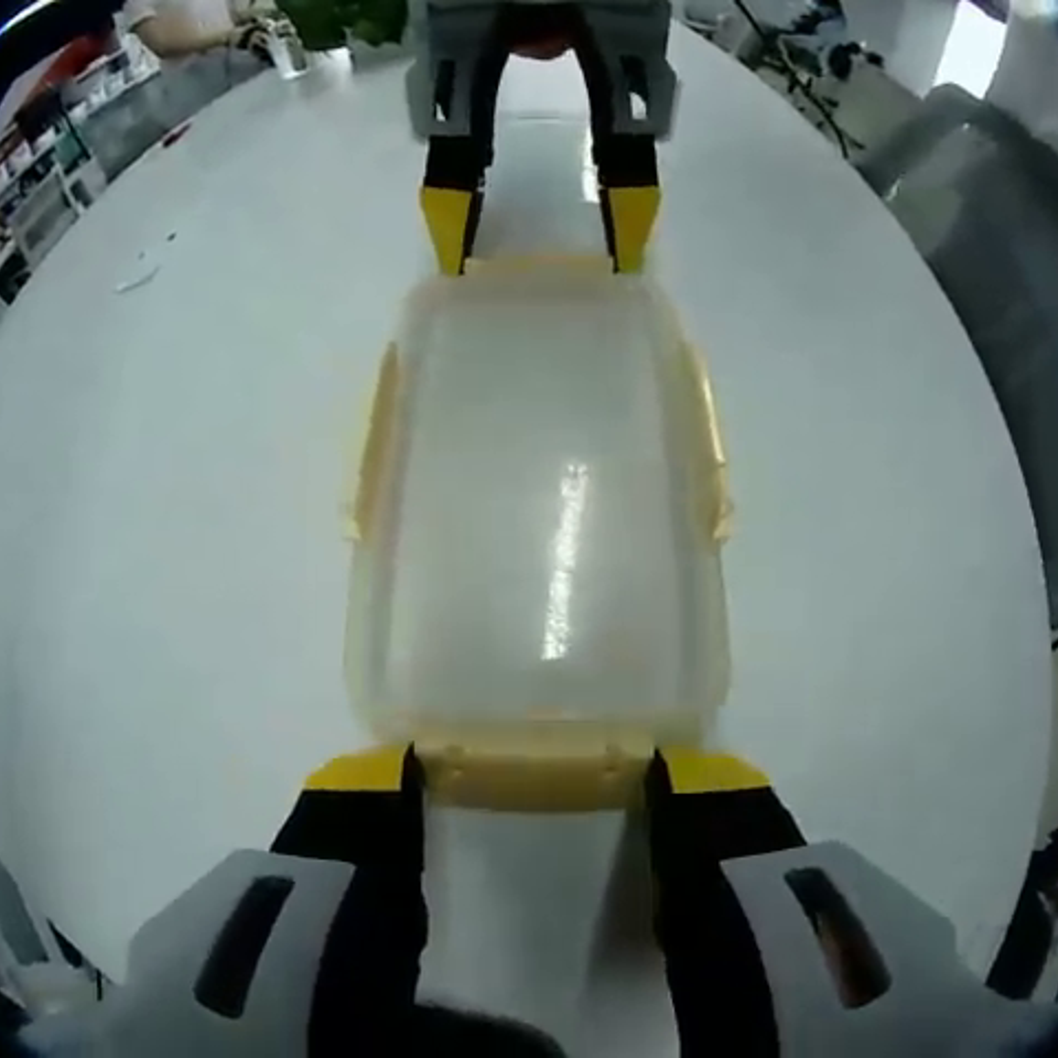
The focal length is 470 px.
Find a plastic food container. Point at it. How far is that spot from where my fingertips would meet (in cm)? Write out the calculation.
Where the fingertips would meet: at (529, 711), depth ≈ 12.4 cm
Plastic food container: at (538, 618), depth ≈ 13.3 cm
Ahead = object depth − fingertip depth = 13.3 − 12.4 = 0.9 cm
Right of the fingertips ≈ 0.3 cm
Down from the fingertips ≈ -2.5 cm
Total distance = √(ahead² + right² + down²) = √(0.9² + 0.3² + (-2.5)²) = 2.7 cm
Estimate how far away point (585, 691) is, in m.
0.124
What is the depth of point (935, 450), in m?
0.158
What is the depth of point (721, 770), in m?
0.085
